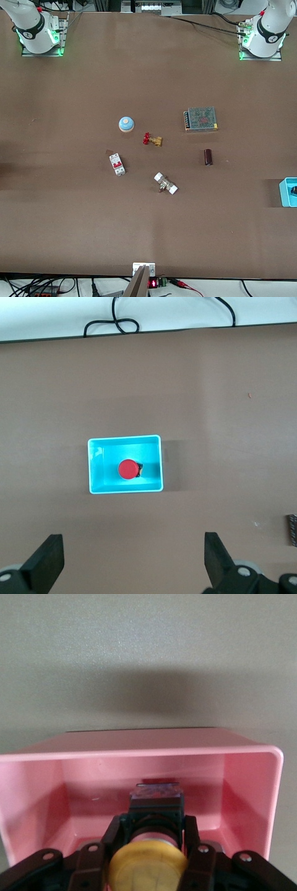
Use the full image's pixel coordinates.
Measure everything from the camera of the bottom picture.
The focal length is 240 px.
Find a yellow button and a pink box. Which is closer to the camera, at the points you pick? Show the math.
Yellow button: pixel (148, 870), depth ≈ 10.6 cm
Pink box: pixel (244, 780), depth ≈ 16.0 cm
Compare the depths: 10.6 < 16.0
Closer to the camera: yellow button
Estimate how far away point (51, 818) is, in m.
0.16
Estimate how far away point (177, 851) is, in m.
0.11
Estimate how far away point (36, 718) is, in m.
0.17
